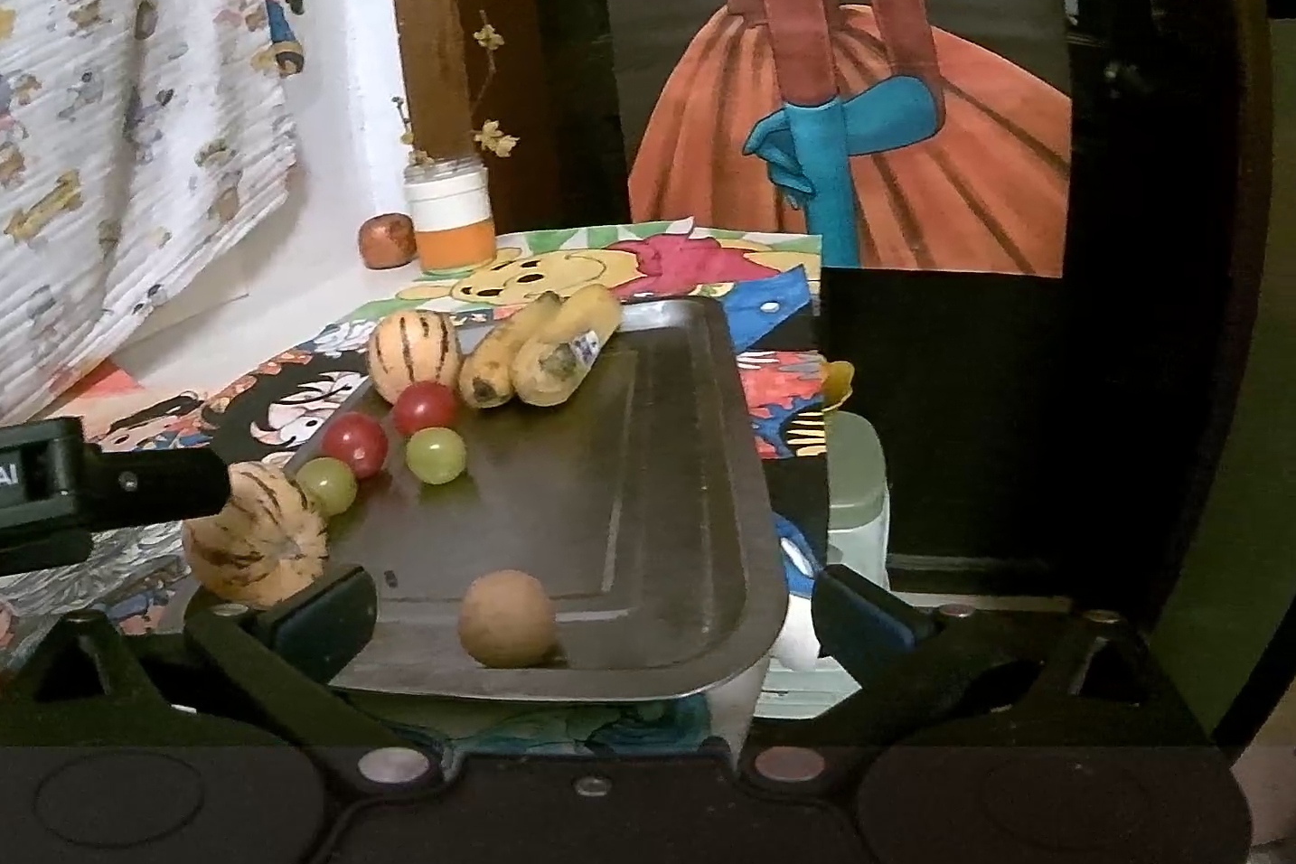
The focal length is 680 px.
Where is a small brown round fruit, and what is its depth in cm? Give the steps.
Pixel: (507, 615)
Opposite edges: (458, 622), (554, 616)
Size in the image = √((554 - 458)² + (622 - 616)²) = 96 px
Physical size ≈ 2.5 cm
Distance = focal length · physical size / size in the image = 680 · 2.5 / 96 = 17.7 cm
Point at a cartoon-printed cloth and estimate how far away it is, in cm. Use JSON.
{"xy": [76, 121], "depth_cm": 34.8}
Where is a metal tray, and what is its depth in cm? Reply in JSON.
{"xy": [628, 496], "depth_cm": 24.8}
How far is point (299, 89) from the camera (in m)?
0.60
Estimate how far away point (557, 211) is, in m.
0.89
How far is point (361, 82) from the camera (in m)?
0.68
